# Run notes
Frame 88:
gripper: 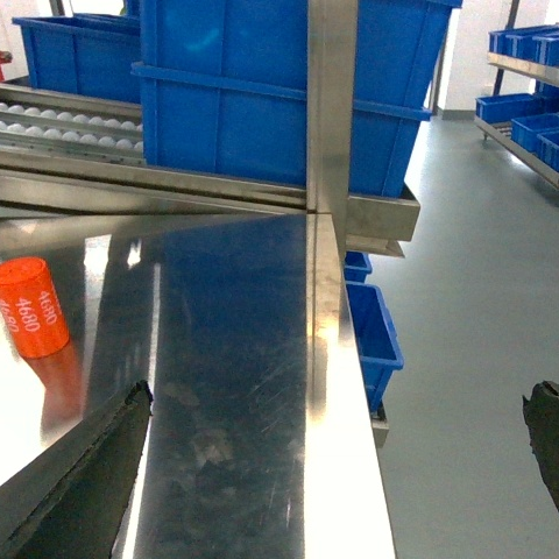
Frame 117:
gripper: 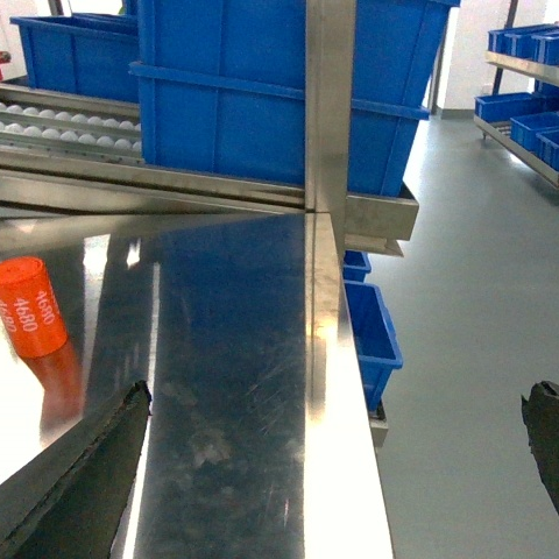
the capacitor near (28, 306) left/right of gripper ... Left
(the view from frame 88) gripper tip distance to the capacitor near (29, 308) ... 385mm
